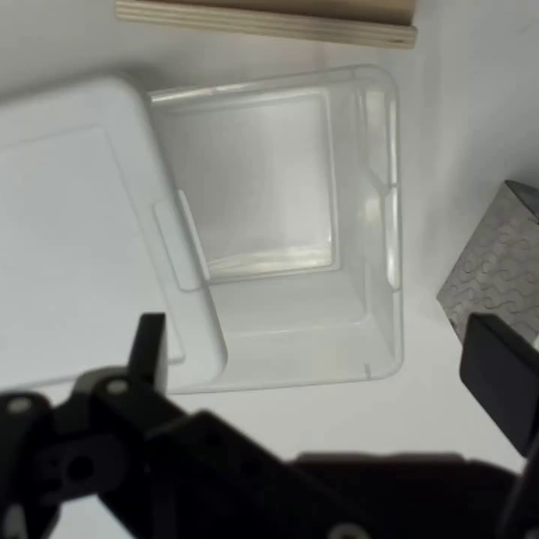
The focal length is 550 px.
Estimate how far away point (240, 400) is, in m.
0.54
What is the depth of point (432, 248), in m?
0.44
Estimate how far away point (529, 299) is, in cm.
34.5
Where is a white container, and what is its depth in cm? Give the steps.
Pixel: (279, 144)
Edges: (271, 80), (305, 384)
Size in pixels = sqrt((305 - 271)^2 + (384 - 80)^2) = 306 px
Actual size ≈ 25.5 cm
Distance = focal length * actual size / size in pixels = 550 * 25.5 / 306 = 45.8 cm
